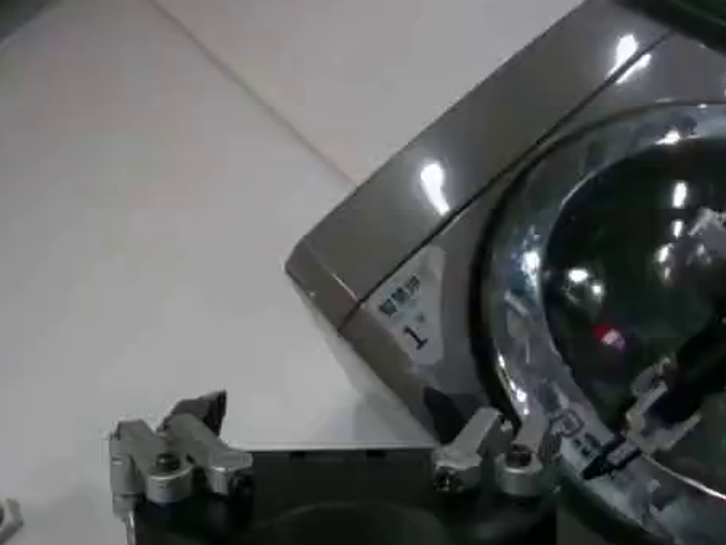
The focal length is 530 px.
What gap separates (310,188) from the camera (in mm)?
1663

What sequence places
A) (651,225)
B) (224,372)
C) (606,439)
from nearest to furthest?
1. (606,439)
2. (651,225)
3. (224,372)

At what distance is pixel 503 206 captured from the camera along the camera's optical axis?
2.230 feet

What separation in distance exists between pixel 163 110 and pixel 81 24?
75.6 centimetres

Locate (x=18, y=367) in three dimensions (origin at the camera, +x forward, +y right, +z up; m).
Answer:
(1.462, -1.024, -0.282)

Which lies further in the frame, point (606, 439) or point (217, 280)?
point (217, 280)

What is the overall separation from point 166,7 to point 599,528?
7.834 ft

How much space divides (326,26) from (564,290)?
65.82 inches

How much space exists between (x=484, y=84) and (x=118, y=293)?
122.8 cm

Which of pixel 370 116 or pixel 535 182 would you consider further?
pixel 370 116

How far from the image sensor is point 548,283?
64.2 cm

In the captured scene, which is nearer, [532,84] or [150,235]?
[532,84]

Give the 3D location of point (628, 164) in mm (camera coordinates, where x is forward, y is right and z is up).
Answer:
(672, 315, 129)

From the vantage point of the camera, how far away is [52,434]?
1357 millimetres

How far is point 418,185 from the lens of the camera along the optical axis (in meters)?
0.745

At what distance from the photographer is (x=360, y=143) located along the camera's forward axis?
1.729 metres

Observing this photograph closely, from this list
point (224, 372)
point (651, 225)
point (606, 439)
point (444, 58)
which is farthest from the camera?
point (444, 58)

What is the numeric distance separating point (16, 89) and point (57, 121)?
1.086 feet

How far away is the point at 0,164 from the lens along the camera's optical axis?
1.858m

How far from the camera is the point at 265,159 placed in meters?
1.737

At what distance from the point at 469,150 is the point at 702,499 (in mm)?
482

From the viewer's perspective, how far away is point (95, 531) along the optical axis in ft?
4.047

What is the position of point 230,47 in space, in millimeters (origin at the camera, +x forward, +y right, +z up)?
(2014, -517, 877)
